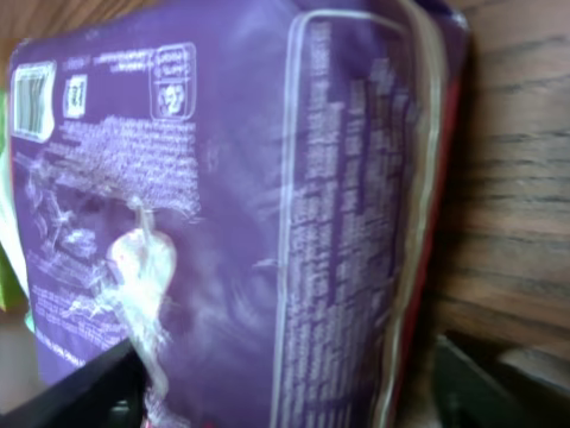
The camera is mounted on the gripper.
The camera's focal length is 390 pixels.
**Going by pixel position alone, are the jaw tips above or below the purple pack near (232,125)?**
below

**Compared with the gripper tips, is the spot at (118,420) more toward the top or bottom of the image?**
bottom

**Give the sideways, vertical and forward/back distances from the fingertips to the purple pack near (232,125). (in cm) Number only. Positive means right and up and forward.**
(-0.8, +5.9, -1.4)

